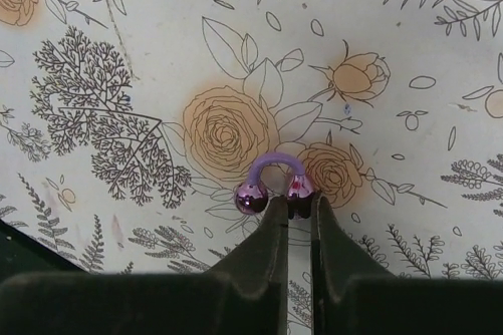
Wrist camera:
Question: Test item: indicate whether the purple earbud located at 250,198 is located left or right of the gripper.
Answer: The answer is left.

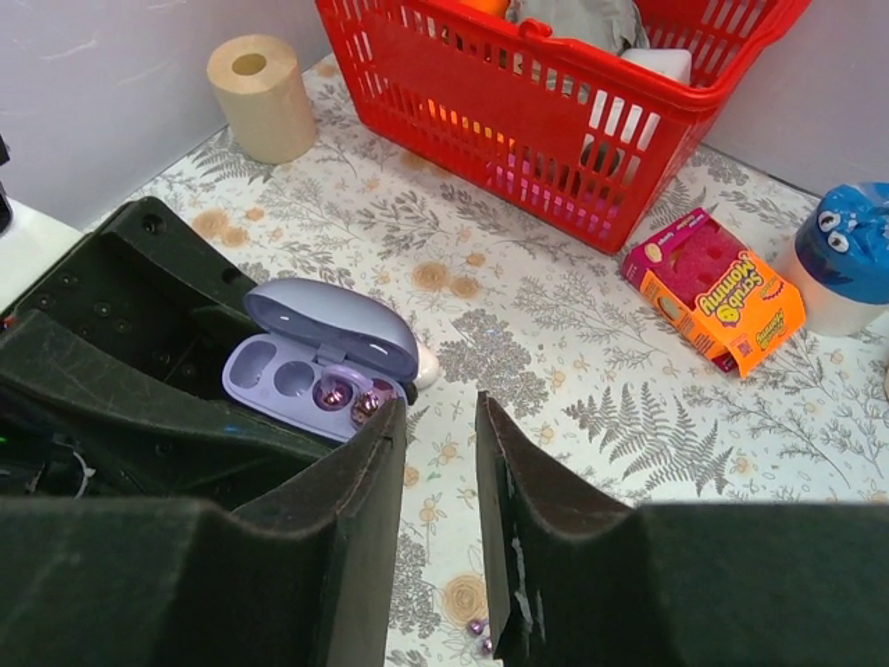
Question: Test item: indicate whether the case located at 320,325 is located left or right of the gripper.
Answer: The answer is left.

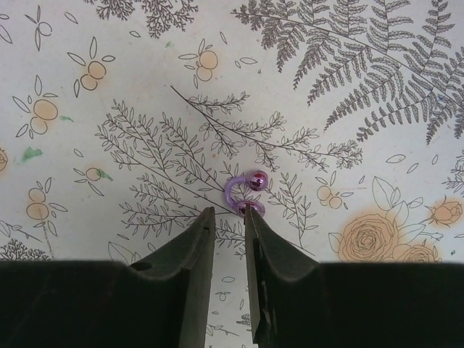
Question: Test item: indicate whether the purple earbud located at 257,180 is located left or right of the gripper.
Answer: The answer is right.

